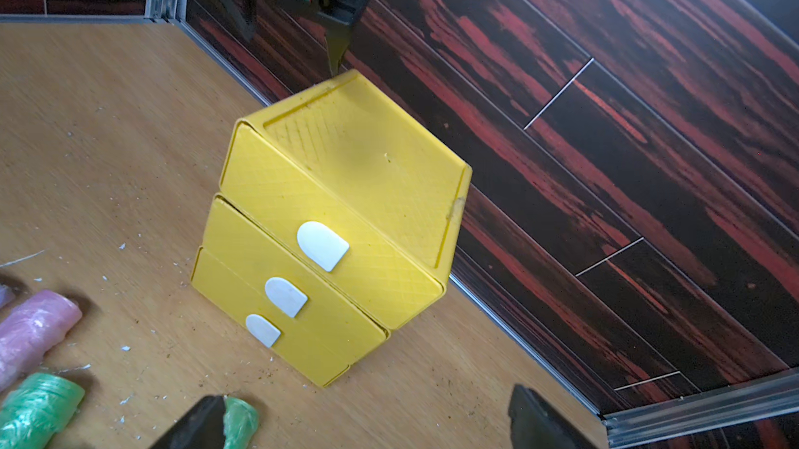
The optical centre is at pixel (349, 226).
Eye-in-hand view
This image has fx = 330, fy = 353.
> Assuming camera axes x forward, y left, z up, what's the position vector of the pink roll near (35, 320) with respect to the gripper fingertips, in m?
(0.166, 0.261, -0.021)
